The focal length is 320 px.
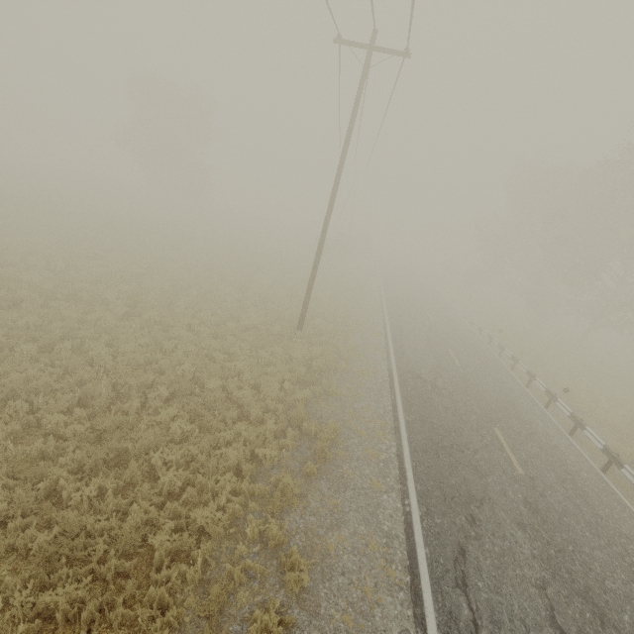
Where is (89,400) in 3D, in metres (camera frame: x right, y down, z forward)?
(-5.72, 2.11, 7.97)

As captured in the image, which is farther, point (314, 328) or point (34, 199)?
point (34, 199)

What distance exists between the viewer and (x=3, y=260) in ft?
44.0

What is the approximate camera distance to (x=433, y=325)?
2253cm

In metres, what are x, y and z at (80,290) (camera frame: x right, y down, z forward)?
(-9.84, -1.09, 13.20)

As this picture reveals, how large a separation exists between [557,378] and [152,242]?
28449 mm

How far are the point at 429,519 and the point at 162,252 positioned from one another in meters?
21.3

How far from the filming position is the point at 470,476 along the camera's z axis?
8.95m

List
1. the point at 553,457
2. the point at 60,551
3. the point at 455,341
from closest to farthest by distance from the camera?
the point at 60,551 → the point at 553,457 → the point at 455,341

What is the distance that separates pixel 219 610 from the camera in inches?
197

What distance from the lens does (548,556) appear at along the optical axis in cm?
717

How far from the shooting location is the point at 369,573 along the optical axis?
6074 mm

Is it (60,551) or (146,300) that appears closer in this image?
(60,551)

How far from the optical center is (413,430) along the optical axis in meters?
10.4

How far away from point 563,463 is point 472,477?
14.9 feet

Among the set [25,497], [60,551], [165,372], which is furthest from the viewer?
[165,372]

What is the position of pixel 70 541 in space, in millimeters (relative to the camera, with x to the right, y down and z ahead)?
(-3837, 3498, 4941)

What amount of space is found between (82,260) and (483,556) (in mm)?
19585

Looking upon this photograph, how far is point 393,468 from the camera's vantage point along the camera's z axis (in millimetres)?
8797

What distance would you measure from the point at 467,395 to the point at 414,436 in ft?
15.8

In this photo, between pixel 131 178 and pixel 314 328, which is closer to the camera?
pixel 314 328
